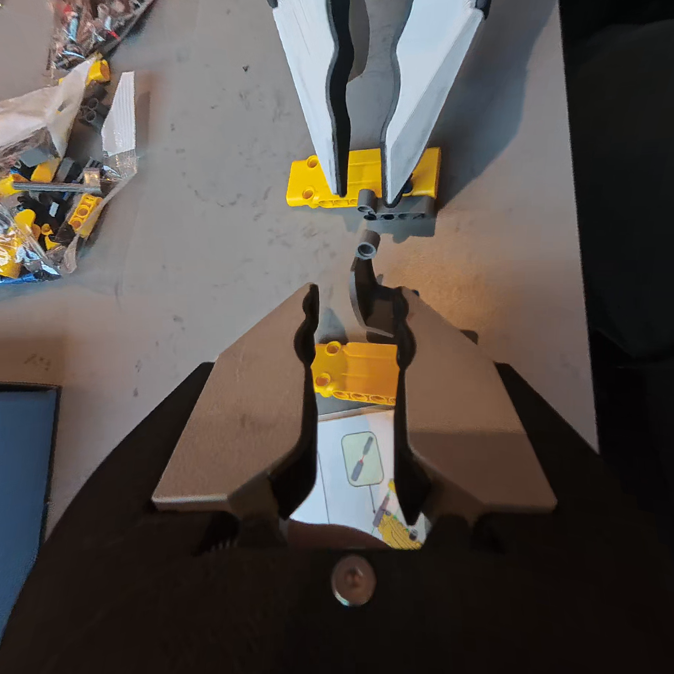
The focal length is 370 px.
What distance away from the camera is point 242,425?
0.079 m

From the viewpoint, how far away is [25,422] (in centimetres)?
18.9

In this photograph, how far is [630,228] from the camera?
0.233 metres

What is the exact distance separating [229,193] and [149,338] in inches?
3.42

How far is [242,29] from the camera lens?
0.210m

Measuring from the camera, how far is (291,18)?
124mm

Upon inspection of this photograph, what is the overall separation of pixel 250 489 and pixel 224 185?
0.177m

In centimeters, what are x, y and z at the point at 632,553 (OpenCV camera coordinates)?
(4.6, 3.3, 5.5)

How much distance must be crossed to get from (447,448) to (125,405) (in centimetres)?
18.0

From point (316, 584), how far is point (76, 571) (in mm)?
36

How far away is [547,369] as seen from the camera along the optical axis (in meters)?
0.146

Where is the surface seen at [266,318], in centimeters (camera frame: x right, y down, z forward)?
(-2.1, -0.6, 11.2)

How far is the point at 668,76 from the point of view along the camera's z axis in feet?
0.724

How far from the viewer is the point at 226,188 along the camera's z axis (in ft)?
0.651

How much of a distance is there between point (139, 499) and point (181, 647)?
0.027 m

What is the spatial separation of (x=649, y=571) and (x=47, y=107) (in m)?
0.301

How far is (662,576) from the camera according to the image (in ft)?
0.171

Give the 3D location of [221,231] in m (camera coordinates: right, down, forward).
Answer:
(-0.060, -0.056, 0.196)
